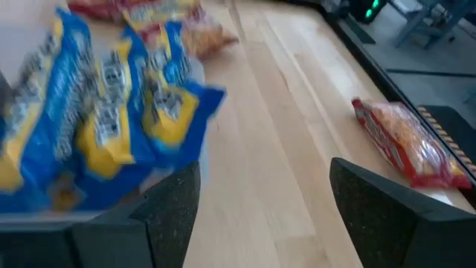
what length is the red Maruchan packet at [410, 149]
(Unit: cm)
14.9 centimeters
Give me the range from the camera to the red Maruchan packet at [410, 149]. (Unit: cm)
28.2 centimeters
